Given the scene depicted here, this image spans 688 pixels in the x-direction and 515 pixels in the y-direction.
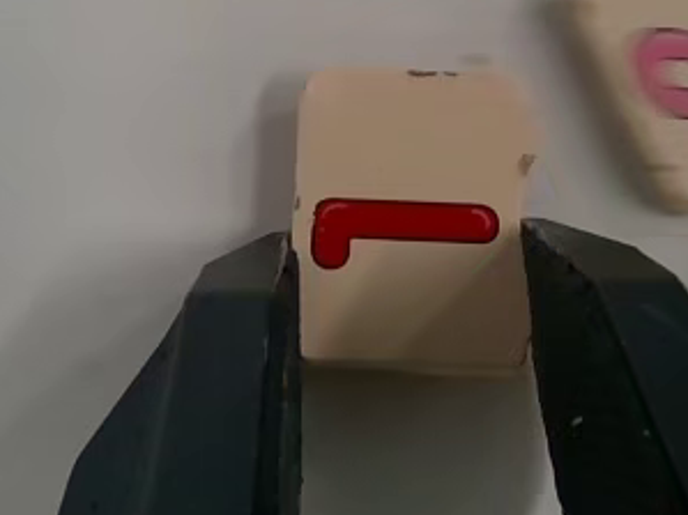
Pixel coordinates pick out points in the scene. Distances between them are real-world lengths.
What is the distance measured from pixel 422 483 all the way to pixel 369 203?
0.03m

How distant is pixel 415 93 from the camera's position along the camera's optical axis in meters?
0.10

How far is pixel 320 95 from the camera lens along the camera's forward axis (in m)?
0.10

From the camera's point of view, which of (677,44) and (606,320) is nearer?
(606,320)

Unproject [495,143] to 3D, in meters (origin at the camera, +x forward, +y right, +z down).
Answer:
(0.101, 0.017, -0.013)

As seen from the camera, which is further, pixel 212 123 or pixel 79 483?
pixel 212 123

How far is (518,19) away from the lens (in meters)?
0.12

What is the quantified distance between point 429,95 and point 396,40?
0.056 ft

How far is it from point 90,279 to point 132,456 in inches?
1.56

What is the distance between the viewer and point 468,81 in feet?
0.34

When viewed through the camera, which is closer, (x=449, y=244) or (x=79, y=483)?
(x=79, y=483)

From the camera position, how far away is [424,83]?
0.10m

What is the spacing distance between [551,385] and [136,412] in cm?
4.2

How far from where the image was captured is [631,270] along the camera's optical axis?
3.27 inches

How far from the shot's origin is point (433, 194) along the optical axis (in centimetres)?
10.0

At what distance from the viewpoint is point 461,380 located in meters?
0.10

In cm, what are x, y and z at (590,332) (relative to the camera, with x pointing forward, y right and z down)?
(8.0, 2.1, 0.6)

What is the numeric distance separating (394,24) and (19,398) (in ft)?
0.21

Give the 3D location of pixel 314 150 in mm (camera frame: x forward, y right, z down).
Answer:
(101, -3, -12)

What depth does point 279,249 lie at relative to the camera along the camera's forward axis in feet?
0.31
